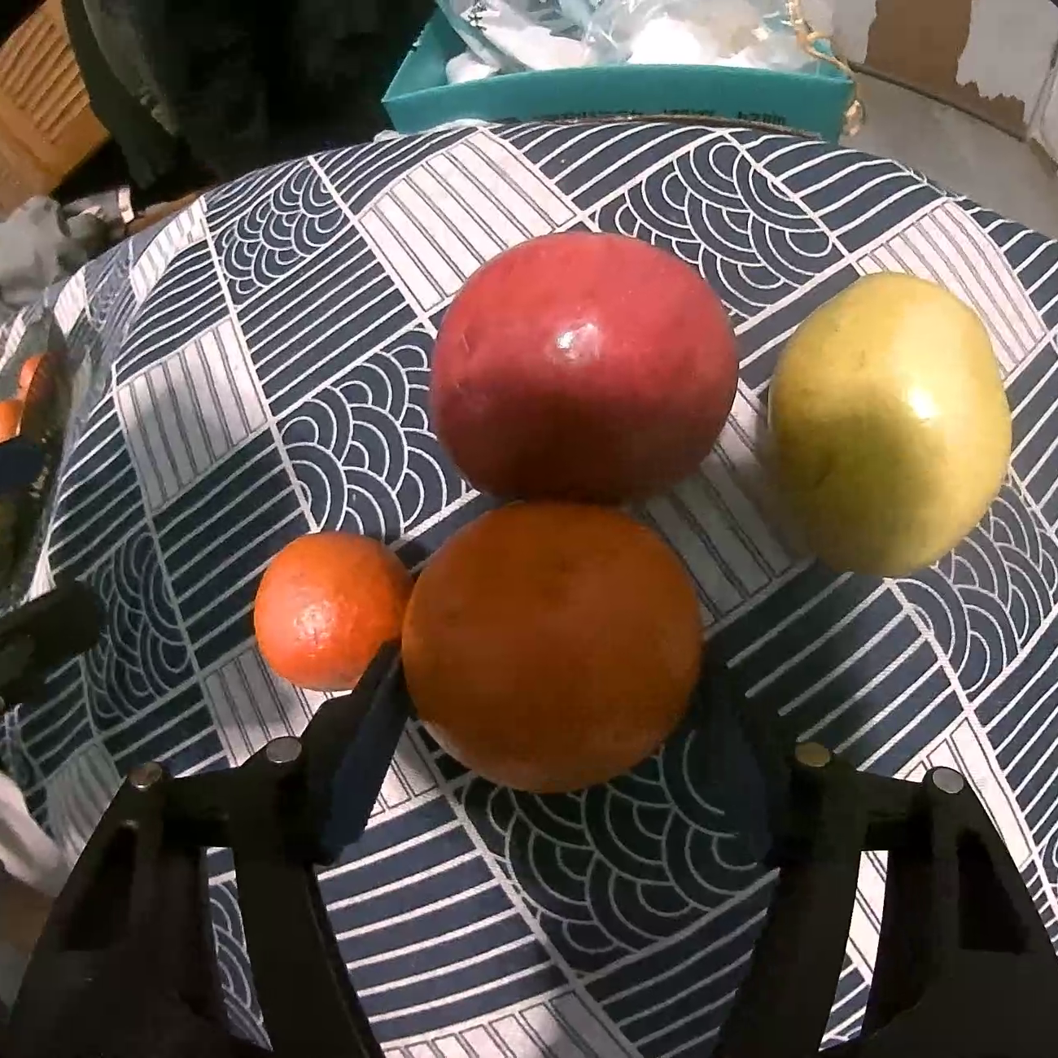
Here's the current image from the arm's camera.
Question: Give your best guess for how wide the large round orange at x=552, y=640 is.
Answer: Approximately 62mm.

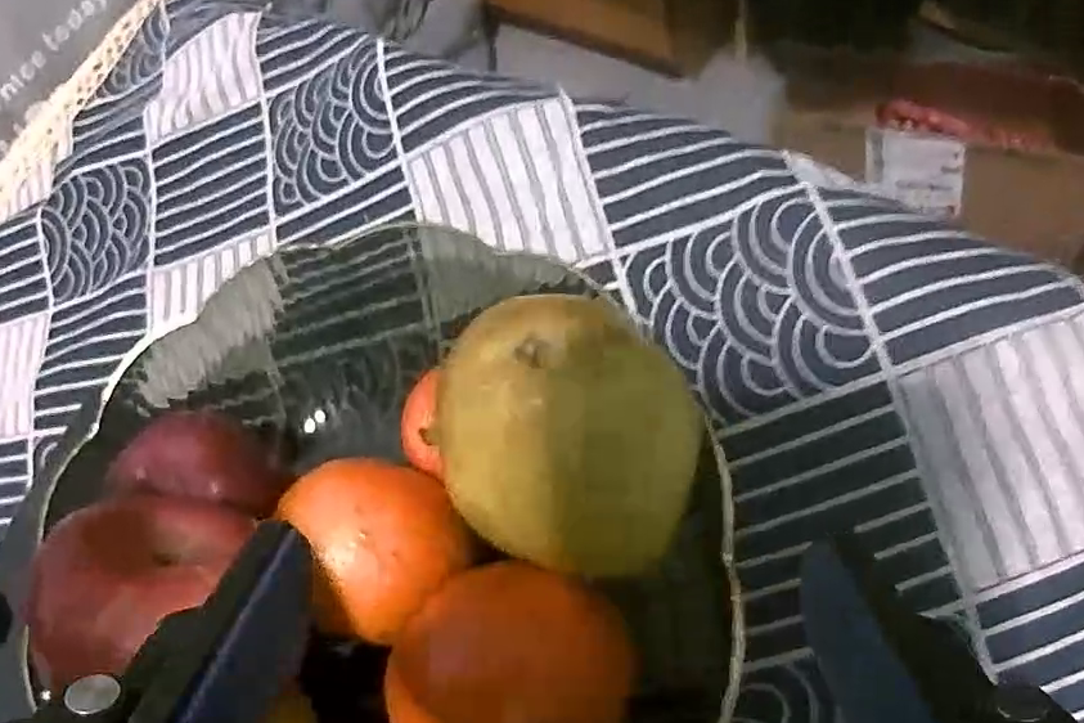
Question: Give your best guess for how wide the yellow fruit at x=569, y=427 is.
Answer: Approximately 61mm.

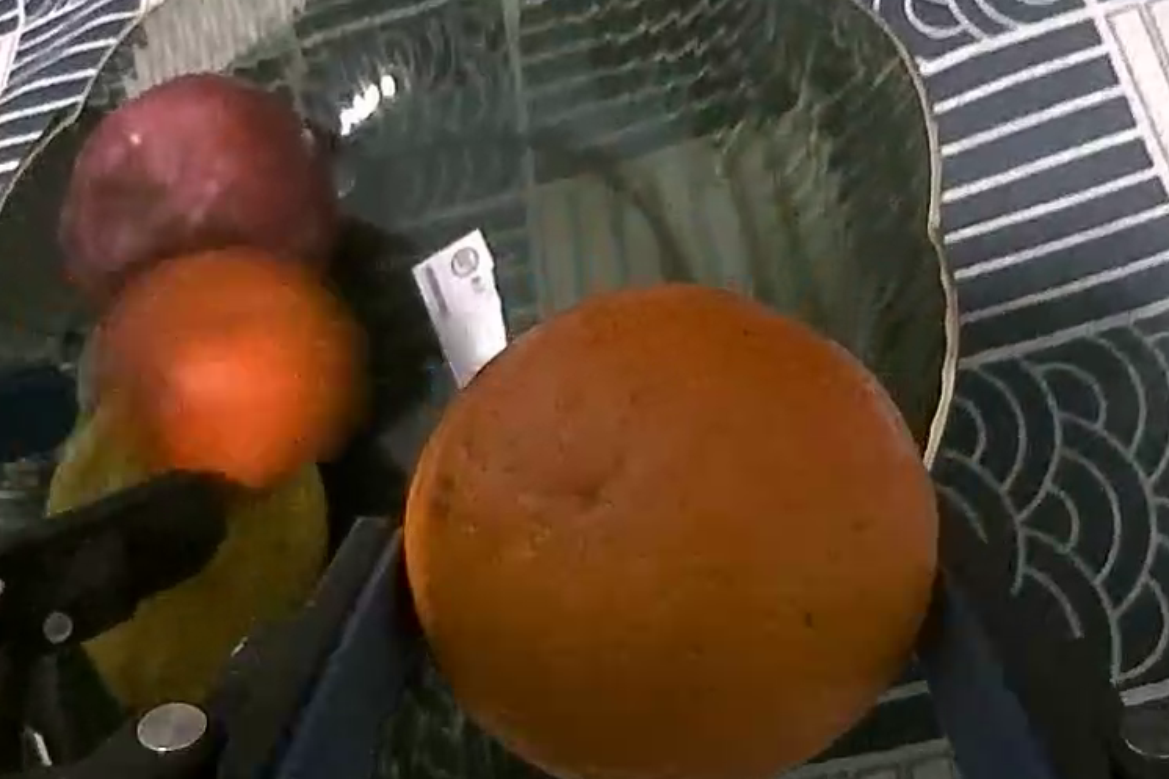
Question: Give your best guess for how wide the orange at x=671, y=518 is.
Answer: Approximately 56mm.

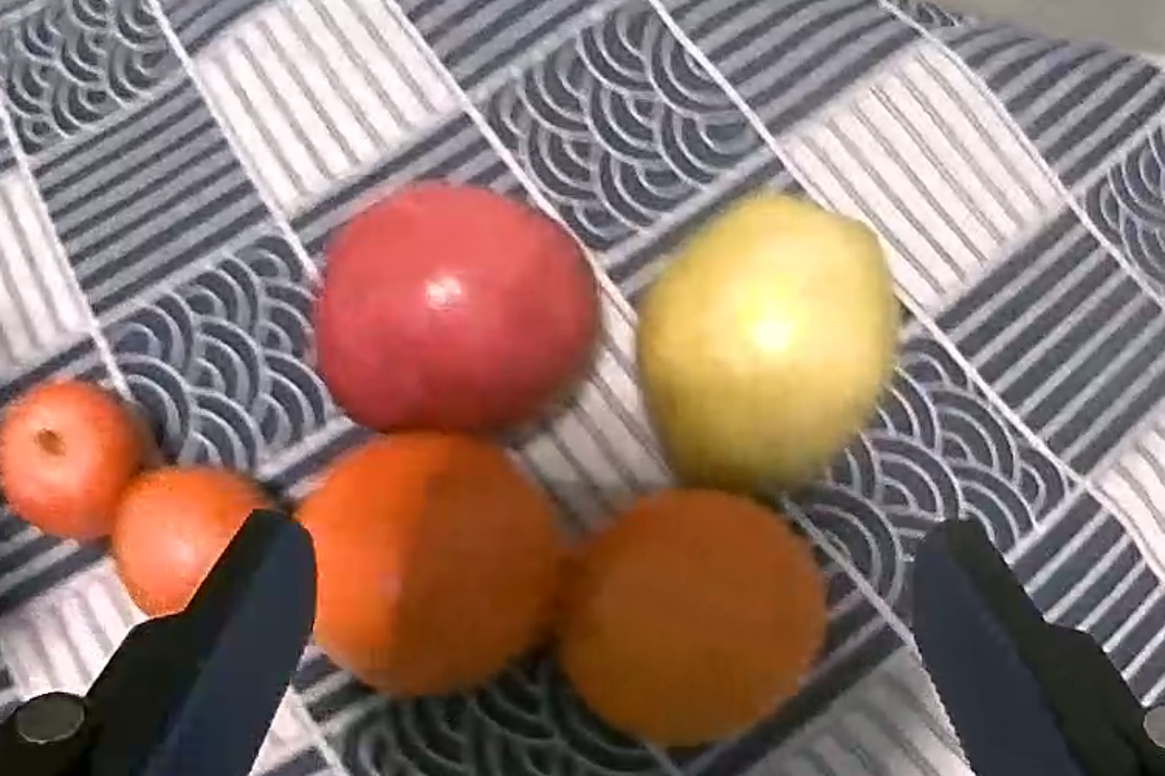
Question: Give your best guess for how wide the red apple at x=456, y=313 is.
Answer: Approximately 69mm.

